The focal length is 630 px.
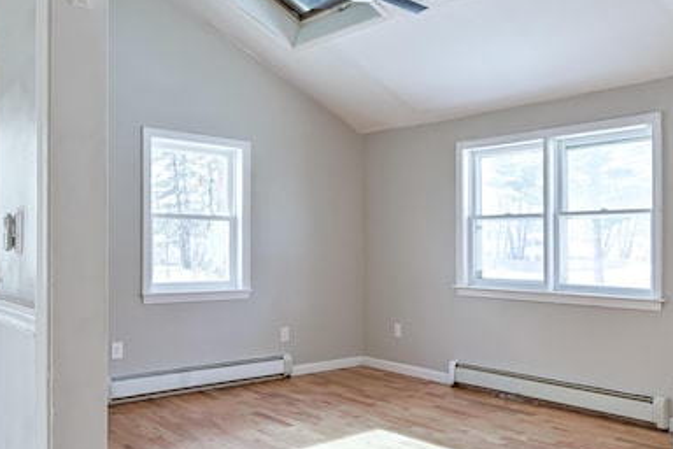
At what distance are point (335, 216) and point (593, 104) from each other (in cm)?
276

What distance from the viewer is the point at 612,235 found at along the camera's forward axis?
4.24 meters

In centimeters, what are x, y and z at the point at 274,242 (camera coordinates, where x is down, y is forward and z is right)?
(17, 584, -54)

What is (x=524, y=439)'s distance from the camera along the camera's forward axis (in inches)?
148

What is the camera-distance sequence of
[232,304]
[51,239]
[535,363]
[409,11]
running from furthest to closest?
[232,304], [535,363], [409,11], [51,239]

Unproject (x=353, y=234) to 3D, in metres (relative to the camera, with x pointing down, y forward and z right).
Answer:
(0.10, 6.35, 0.18)

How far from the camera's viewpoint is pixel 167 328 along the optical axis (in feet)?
17.2

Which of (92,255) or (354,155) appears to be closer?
(92,255)

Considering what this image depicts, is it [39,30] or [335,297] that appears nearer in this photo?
[39,30]

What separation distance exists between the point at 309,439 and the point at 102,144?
8.79ft

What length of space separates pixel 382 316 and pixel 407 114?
1953 mm

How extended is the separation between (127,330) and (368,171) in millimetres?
2667

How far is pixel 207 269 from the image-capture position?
5566 mm

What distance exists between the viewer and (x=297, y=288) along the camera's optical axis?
595cm

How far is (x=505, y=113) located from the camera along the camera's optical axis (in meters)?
4.99

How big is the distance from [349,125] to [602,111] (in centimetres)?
270

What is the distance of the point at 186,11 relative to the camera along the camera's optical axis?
5422 millimetres

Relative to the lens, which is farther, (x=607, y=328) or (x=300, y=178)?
(x=300, y=178)

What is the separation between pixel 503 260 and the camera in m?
5.09

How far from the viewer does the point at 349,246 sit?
6318 mm

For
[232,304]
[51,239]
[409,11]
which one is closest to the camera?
[51,239]

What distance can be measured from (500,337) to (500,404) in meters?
0.57

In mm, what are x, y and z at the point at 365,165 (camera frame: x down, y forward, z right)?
(-589, 6390, 309)
